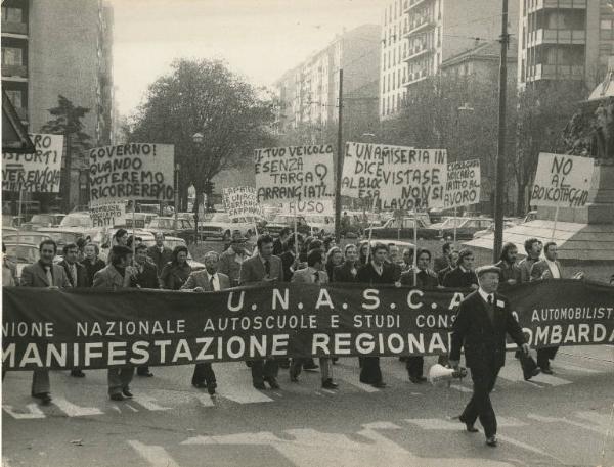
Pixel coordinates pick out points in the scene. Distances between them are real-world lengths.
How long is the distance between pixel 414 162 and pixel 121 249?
18.4ft

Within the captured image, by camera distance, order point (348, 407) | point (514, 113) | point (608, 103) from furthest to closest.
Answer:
1. point (514, 113)
2. point (608, 103)
3. point (348, 407)

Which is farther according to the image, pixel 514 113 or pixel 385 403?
pixel 514 113

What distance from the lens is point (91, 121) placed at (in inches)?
3147

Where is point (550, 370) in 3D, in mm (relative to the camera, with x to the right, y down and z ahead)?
(2877, 1623, 11672)

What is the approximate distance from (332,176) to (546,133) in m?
42.3

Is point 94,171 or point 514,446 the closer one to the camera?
point 514,446

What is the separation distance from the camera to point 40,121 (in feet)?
193

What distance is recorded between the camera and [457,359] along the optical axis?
27.1ft

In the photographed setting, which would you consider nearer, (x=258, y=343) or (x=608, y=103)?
(x=258, y=343)

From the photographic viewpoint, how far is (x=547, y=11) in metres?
60.8

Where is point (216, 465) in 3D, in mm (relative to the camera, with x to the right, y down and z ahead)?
(-664, 1704, 7234)

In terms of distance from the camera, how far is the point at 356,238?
151 feet

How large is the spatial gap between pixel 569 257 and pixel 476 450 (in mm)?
14391

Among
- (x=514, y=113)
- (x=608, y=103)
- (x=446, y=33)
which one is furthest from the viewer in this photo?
(x=446, y=33)

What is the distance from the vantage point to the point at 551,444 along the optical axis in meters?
8.05

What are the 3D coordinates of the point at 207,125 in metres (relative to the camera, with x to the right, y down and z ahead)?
(-5.73, -6.23, 56.62)

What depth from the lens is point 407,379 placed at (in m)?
11.2

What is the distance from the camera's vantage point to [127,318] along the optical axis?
9.48m

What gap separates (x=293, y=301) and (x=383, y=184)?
4.55 meters

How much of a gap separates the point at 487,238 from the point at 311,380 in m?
15.9

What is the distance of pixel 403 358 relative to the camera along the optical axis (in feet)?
41.2

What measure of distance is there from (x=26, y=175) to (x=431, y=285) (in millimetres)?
6779
